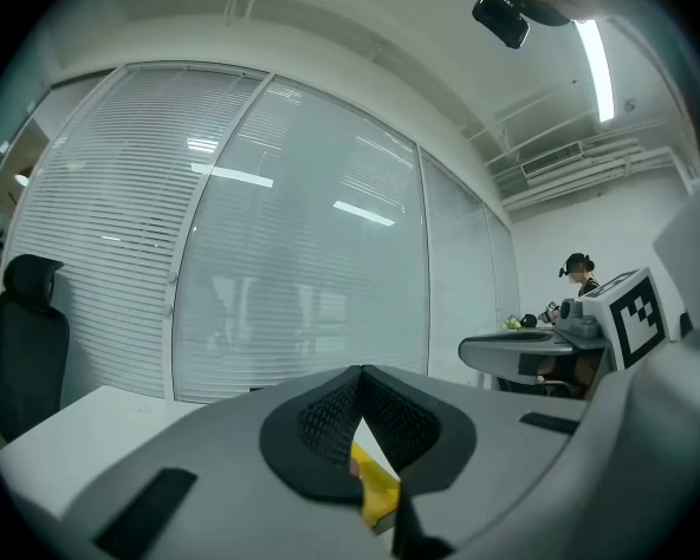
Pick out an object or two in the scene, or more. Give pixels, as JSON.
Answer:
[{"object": "yellow box", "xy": [380, 492]}]

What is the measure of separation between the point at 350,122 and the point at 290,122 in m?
0.372

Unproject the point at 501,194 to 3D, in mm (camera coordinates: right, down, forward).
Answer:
(2485, -1425, 2225)

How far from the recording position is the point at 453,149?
4.844 feet

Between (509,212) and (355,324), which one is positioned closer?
(355,324)

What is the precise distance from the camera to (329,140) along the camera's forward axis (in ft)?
2.433

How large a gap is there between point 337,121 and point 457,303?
1297 mm

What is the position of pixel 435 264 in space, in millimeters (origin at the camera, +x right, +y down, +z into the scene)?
(497, -94, 971)

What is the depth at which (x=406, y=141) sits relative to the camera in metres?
1.054

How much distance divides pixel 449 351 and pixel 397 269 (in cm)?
62.8

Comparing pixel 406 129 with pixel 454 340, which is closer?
pixel 454 340

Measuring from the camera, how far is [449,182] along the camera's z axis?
1266mm

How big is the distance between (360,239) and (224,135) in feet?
2.342

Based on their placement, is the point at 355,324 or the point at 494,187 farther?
the point at 494,187

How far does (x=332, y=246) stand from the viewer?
681mm

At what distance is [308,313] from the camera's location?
60.4cm

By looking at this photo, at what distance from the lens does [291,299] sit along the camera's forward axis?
58.4 cm

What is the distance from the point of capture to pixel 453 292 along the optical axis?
40.75 inches
